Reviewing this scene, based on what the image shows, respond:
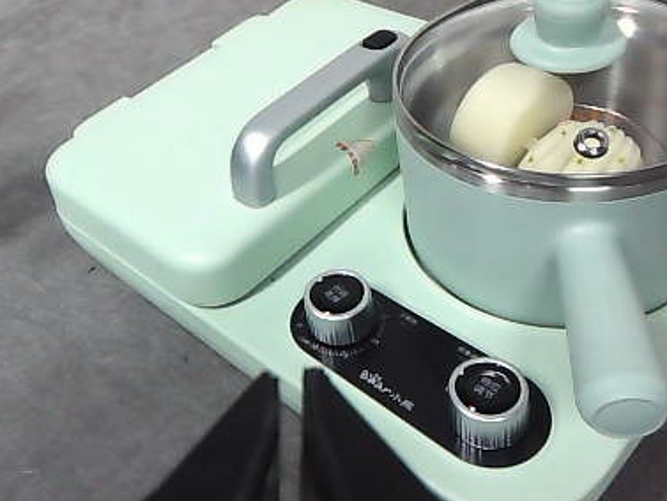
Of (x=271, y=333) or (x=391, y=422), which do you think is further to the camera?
(x=271, y=333)

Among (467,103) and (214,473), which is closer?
(214,473)

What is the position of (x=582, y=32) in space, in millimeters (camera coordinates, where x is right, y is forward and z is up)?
(106, 342, 93)

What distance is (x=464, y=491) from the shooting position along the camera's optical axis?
0.331 m

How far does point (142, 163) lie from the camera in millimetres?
453

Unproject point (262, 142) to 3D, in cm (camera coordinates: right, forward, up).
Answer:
(-3.6, 40.1, 5.5)

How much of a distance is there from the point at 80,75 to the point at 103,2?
0.448 feet

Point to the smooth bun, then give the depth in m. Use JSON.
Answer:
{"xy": [506, 110], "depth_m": 0.390}

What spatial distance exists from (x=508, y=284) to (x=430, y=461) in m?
0.087

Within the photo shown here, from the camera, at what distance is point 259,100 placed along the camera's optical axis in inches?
18.96

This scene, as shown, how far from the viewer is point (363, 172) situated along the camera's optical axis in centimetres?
44.7

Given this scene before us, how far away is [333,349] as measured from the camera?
0.384 meters

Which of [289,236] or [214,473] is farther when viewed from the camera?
[289,236]

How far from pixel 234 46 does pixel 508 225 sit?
0.269 meters

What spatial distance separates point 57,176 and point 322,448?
0.405 metres

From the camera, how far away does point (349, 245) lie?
0.434 m

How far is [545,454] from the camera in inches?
13.30

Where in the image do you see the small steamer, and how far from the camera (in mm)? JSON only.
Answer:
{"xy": [556, 229], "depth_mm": 335}

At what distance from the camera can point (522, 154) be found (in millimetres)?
397
